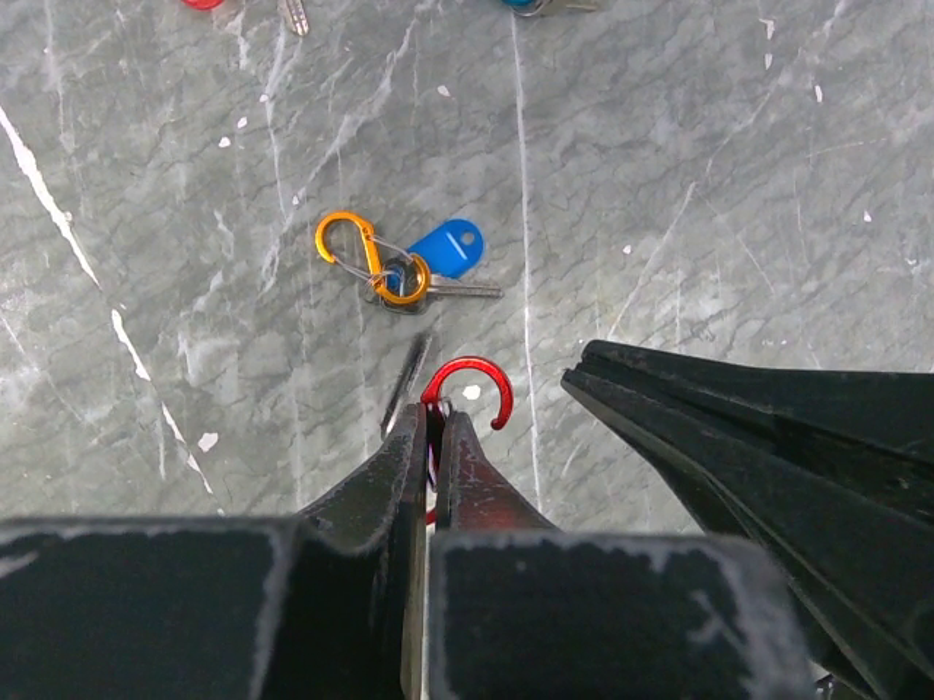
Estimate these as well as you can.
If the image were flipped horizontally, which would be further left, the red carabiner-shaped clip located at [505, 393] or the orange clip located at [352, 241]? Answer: The red carabiner-shaped clip.
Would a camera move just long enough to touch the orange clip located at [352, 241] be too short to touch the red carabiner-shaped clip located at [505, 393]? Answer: No.
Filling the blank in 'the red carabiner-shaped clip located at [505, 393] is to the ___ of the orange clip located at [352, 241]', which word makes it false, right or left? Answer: Left.
